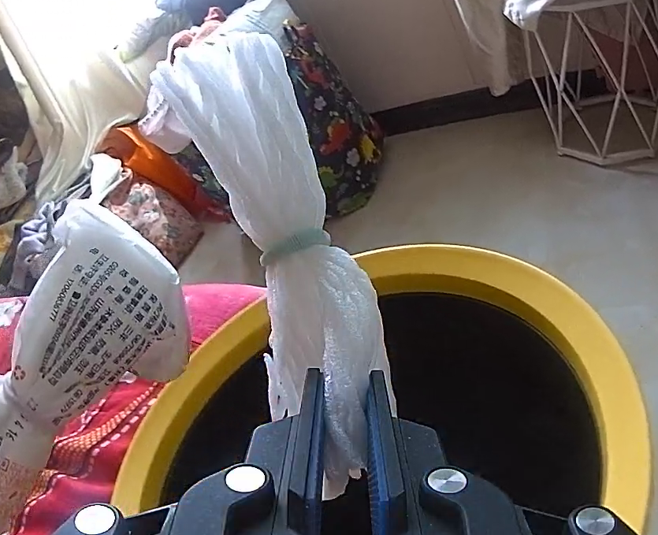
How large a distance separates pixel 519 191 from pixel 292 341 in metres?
1.091

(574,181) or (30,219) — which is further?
(30,219)

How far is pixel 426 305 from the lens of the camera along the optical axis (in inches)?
11.02

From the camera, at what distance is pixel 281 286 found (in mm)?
139

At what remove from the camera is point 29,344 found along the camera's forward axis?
14.8 centimetres

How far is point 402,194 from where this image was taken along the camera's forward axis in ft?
4.302

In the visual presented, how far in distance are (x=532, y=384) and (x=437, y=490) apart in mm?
187

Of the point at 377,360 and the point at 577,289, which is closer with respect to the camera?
the point at 377,360

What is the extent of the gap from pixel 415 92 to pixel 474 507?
148.3 cm

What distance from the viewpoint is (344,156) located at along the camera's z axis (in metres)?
1.276

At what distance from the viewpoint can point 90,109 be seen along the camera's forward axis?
164.3 cm

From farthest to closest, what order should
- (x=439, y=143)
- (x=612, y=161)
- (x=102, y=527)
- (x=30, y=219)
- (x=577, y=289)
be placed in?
(x=30, y=219) → (x=439, y=143) → (x=612, y=161) → (x=577, y=289) → (x=102, y=527)

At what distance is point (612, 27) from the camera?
80.8 cm

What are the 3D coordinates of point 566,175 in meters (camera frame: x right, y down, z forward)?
(0.569, -0.222, 1.051)

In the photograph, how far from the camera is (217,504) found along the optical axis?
0.237 ft

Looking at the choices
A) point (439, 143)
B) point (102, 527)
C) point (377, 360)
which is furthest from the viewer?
point (439, 143)

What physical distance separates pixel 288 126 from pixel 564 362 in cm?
16.1

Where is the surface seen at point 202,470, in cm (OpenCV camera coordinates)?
(-7.9, 12.7, 27.7)

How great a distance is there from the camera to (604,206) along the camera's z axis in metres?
0.923

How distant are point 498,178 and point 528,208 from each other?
0.156 meters

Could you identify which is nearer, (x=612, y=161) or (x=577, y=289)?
(x=577, y=289)

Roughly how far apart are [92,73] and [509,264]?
1.856m

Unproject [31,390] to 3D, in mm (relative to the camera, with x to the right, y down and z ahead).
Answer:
(-107, 44, 146)
